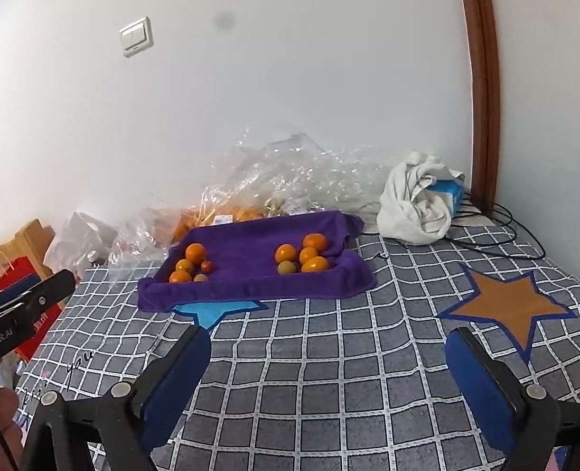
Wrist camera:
Depth reading at the spot at pixel (496, 57)?
(A) 268 millimetres (B) 162 millimetres (C) 444 millimetres
Answer: C
Looking at this photo, what's the depth of the spot at pixel (98, 93)?
(A) 4904 millimetres (B) 2453 millimetres (C) 1227 millimetres (D) 614 millimetres
Answer: D
Seen from the camera, which is farther off, the spot at pixel (536, 373) or the spot at pixel (94, 387)?
(A) the spot at pixel (536, 373) (B) the spot at pixel (94, 387)
Answer: B
Please give distance of the spot at pixel (454, 296) from the spot at pixel (94, 387).
(A) 522 millimetres (B) 1111 millimetres
Answer: A
Which is the closer of the two, the spot at pixel (388, 202) or the spot at pixel (92, 375)?
(A) the spot at pixel (92, 375) (B) the spot at pixel (388, 202)
Answer: A
From the camera, how far is the spot at pixel (454, 296)?
(A) 238 millimetres (B) 339 millimetres
Answer: B
how far between the spot at pixel (92, 375) and the spot at pixel (388, 202)
(A) 1685 millimetres (B) 575 millimetres (C) 823 millimetres (D) 1178 millimetres
Answer: B
